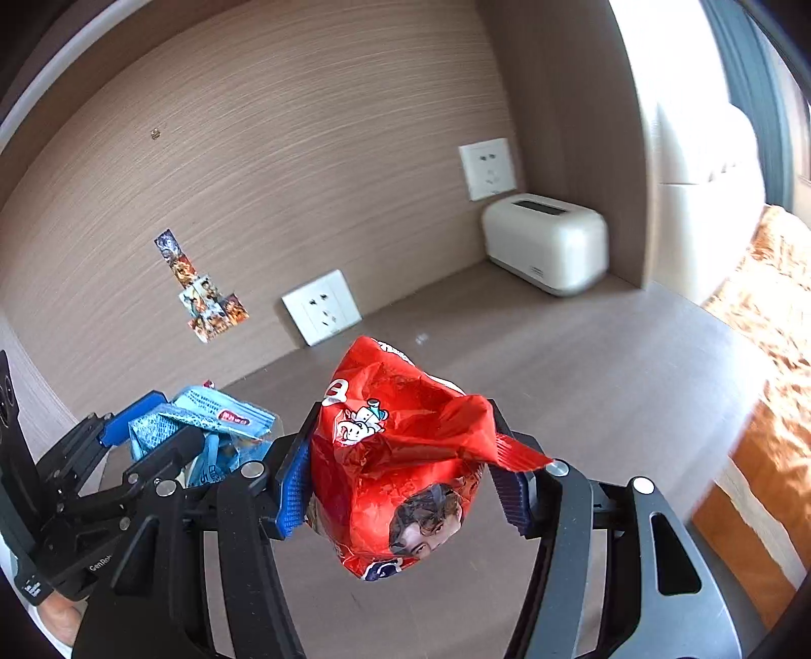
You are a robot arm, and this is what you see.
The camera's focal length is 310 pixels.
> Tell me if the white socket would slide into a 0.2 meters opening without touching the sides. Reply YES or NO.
YES.
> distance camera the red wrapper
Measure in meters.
Approx. 0.082 meters.
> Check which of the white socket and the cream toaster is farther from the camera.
The white socket.
